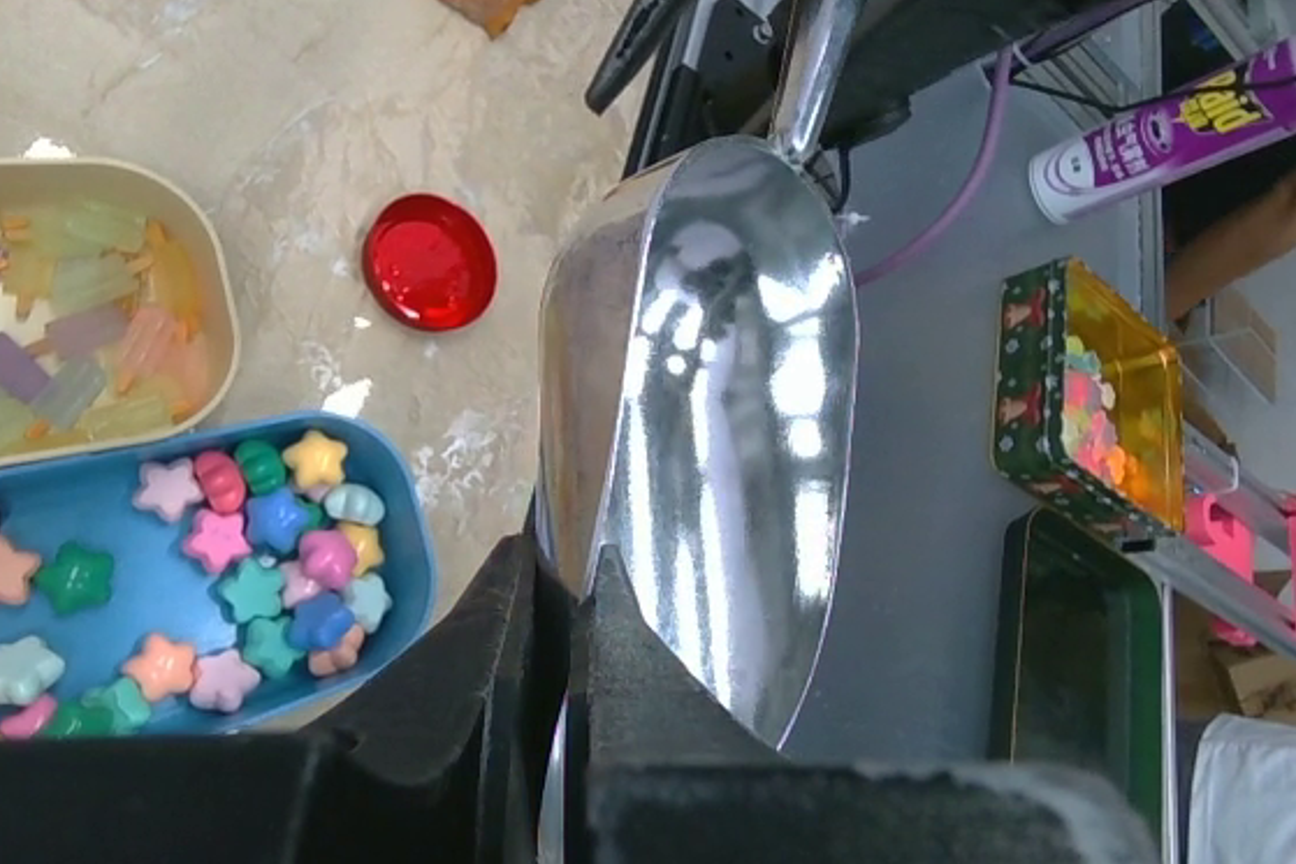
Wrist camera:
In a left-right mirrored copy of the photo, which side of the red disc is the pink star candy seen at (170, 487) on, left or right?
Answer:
right
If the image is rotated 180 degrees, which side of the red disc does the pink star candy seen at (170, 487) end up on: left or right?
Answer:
right
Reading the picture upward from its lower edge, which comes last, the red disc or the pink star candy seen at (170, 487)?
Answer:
the red disc
